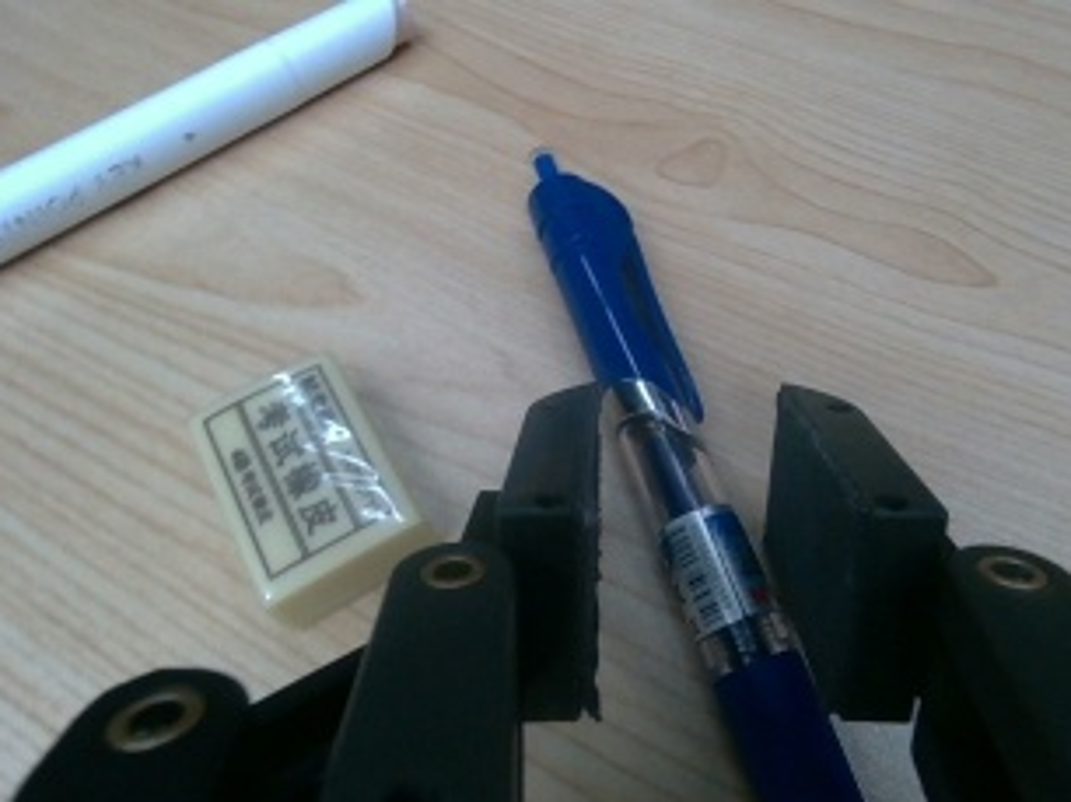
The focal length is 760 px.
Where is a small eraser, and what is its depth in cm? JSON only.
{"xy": [327, 520], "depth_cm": 9.9}
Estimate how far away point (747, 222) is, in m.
0.139
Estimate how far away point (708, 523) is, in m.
0.098
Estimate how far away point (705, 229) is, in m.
0.139
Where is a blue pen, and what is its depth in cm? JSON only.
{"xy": [775, 712], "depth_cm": 8.8}
